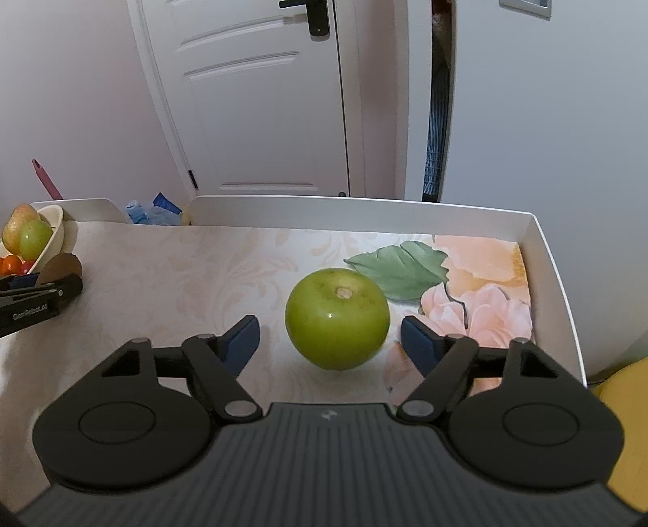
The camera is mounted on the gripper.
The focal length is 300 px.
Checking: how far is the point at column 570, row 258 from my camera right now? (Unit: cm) Maybe 29.5cm.
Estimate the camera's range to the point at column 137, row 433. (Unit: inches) Somewhere near 1.7in.
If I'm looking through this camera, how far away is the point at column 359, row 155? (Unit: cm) I'd estimate 113.0cm.
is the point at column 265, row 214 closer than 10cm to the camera No.
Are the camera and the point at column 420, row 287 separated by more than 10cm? Yes.
